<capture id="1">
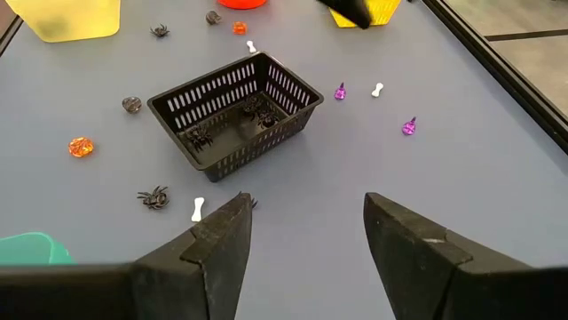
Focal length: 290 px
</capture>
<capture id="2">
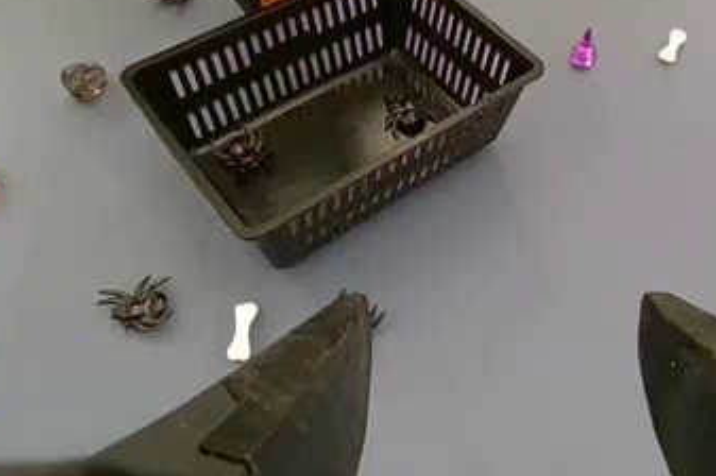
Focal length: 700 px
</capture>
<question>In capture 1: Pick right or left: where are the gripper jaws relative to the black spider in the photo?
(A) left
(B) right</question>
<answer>B</answer>
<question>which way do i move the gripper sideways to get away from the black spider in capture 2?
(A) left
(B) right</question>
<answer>B</answer>
